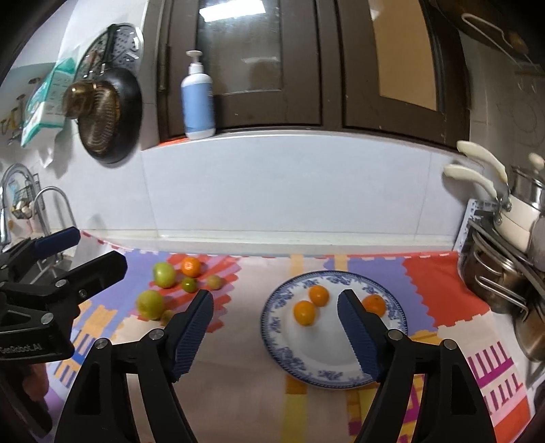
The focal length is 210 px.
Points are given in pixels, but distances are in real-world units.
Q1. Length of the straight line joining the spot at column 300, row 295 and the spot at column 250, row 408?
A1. 0.196 m

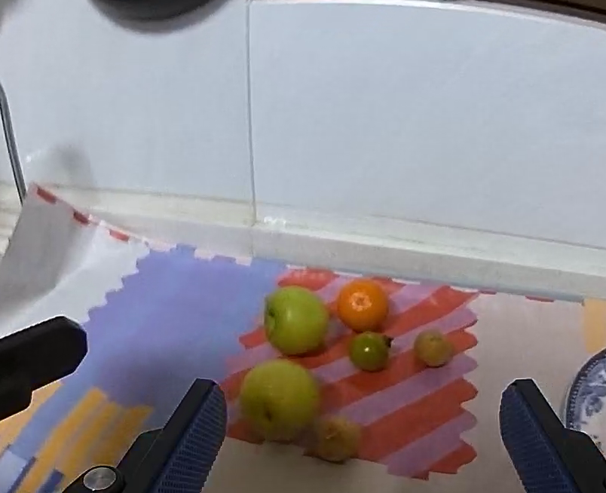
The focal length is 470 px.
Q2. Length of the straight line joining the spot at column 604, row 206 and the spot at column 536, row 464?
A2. 0.328 m

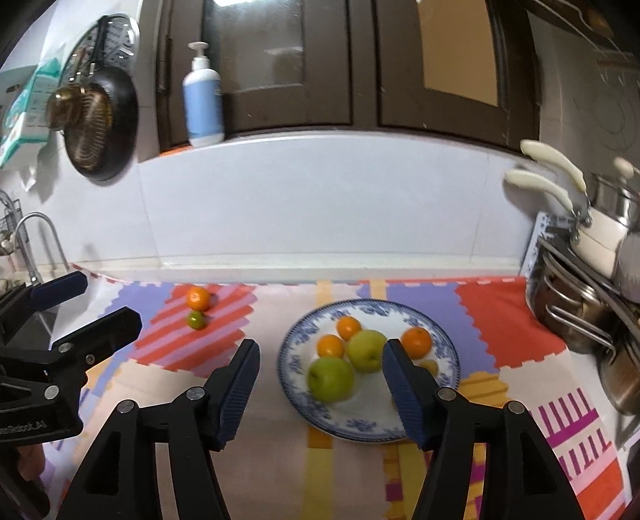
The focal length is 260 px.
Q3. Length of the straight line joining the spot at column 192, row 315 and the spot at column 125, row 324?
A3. 0.256 m

